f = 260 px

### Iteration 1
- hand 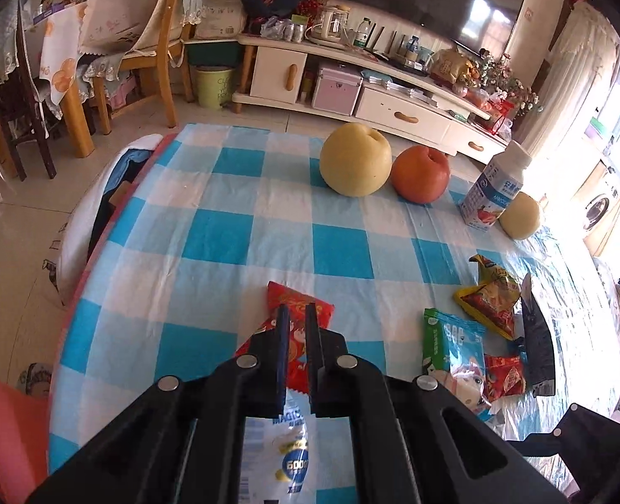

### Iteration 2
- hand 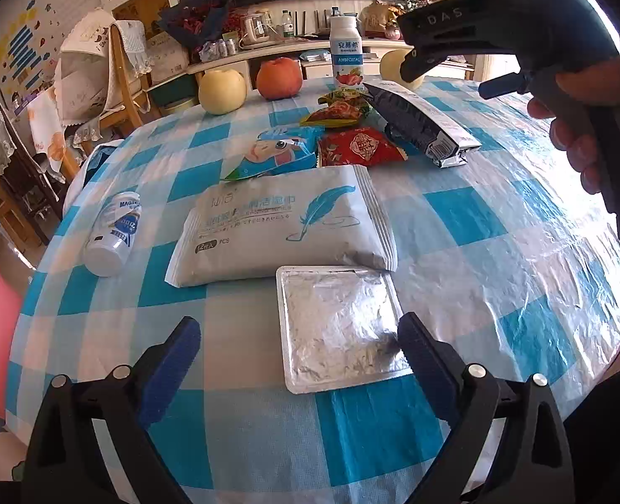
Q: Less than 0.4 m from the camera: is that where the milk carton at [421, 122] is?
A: yes
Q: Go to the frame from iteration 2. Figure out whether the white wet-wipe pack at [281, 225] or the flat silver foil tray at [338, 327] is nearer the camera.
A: the flat silver foil tray
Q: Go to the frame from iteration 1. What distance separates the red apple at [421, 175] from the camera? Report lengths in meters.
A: 0.271 m
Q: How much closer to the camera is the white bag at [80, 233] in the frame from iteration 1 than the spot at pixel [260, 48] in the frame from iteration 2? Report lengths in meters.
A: 0.902 m
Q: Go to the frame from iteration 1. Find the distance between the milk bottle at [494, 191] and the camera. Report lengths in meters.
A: 0.265 m
